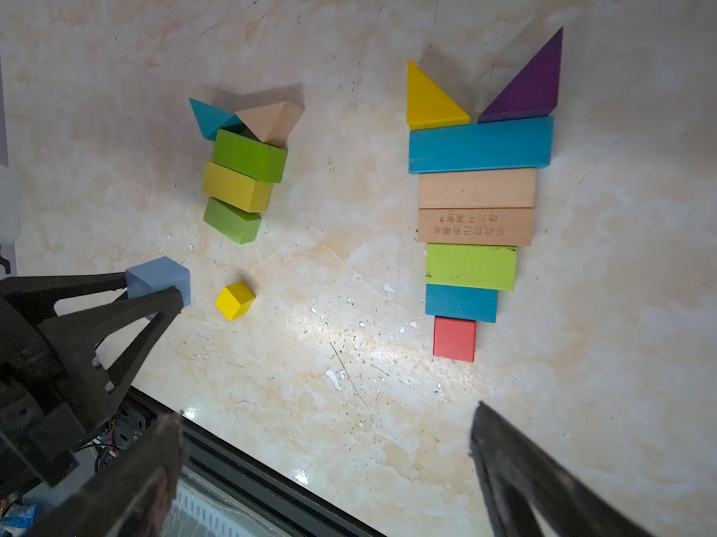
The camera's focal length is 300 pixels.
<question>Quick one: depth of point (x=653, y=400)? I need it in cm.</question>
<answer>22.9 centimeters.</answer>
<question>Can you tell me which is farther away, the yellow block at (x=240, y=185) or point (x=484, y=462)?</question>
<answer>The yellow block at (x=240, y=185).</answer>
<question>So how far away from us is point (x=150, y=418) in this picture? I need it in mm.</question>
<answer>403 millimeters.</answer>
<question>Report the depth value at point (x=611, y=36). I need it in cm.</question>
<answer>20.2 centimeters.</answer>
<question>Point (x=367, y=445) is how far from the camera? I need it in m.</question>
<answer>0.303 meters.</answer>
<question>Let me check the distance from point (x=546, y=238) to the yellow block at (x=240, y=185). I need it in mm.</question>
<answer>251 millimeters.</answer>
